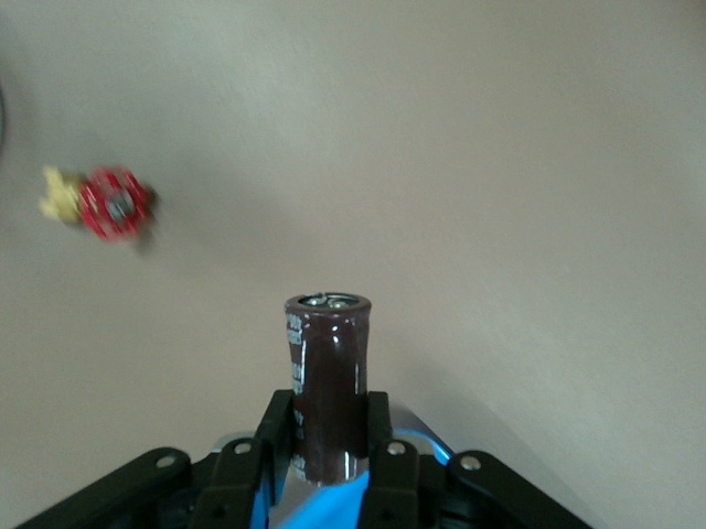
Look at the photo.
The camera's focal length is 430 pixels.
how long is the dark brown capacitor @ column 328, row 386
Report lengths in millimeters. 66
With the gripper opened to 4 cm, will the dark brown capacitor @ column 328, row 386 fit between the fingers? Yes
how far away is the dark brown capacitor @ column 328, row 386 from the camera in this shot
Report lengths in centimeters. 14.0
